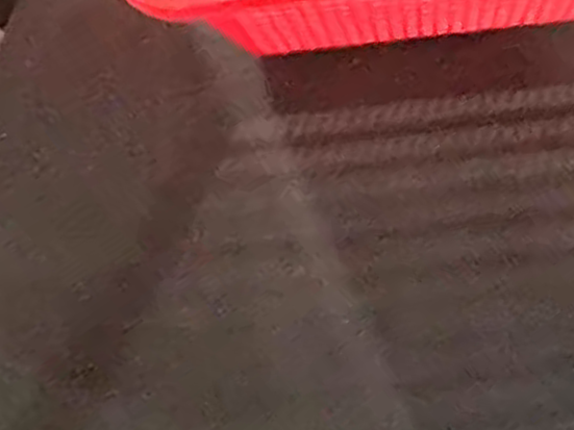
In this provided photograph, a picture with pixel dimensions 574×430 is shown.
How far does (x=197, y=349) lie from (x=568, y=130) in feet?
0.75

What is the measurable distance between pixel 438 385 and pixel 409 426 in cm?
2.5

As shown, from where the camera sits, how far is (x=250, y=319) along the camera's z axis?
1.440ft

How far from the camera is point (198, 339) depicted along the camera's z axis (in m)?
0.44

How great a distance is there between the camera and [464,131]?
1.405 ft

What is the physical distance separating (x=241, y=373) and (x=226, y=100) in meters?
0.15

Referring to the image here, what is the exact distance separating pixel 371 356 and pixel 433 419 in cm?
4.6

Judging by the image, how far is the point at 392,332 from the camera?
42.4 cm

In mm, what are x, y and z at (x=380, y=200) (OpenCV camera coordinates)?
(51, -8, 434)

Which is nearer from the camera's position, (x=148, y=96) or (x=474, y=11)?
(x=474, y=11)

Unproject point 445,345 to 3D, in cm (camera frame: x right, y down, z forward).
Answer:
(8.3, 6.9, 41.7)

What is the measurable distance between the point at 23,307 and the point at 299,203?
0.15 meters

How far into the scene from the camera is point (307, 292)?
435mm

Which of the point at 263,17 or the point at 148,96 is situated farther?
the point at 148,96

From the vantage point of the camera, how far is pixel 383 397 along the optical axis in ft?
1.38

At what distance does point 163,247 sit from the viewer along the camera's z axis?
0.45 m

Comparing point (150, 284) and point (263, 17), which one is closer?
point (263, 17)

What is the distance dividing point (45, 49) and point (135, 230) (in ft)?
0.38

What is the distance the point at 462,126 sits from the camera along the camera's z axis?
42.9 cm

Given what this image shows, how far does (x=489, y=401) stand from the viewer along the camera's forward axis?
40.5 cm

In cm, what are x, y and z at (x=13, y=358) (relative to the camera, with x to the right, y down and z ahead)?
(-13.2, 7.2, 44.3)
